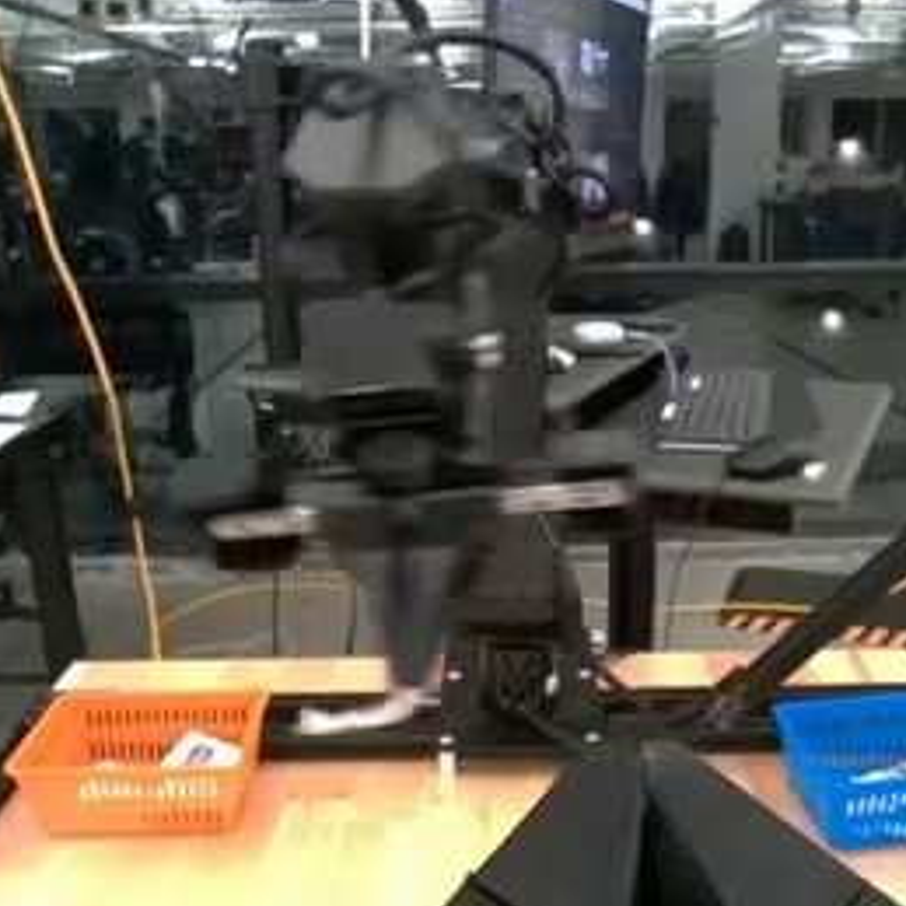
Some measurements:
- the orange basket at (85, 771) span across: 16 cm
